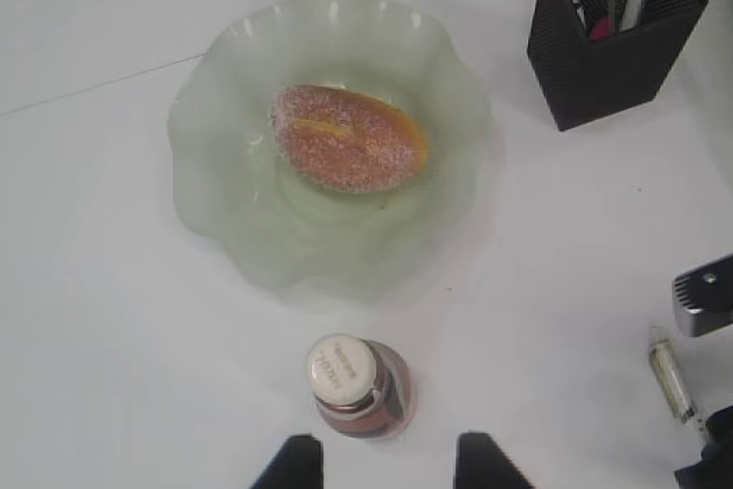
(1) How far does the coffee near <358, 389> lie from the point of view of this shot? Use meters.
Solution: About 0.310 meters
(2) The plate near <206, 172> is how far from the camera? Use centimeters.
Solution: About 47.9 centimeters
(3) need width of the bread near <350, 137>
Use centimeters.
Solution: About 6.6 centimeters
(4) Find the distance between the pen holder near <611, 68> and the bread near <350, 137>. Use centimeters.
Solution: About 16.8 centimeters
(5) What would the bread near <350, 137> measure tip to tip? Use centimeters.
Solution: About 10.7 centimeters
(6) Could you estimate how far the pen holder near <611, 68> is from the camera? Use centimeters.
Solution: About 43.0 centimeters
